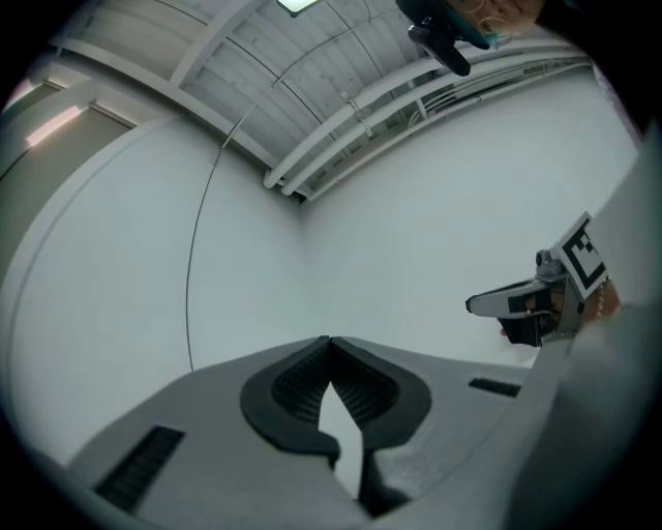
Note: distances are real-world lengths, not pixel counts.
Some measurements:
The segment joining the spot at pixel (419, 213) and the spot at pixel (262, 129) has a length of 159.8 cm.
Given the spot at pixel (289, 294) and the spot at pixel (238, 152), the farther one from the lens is the spot at pixel (238, 152).
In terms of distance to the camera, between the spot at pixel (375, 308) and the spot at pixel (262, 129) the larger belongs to the spot at pixel (262, 129).
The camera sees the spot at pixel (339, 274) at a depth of 112.6 cm.
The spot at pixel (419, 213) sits 91.5 cm from the camera.
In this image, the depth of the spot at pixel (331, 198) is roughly 152.2 cm.
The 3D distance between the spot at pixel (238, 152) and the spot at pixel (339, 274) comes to 158.7 cm.
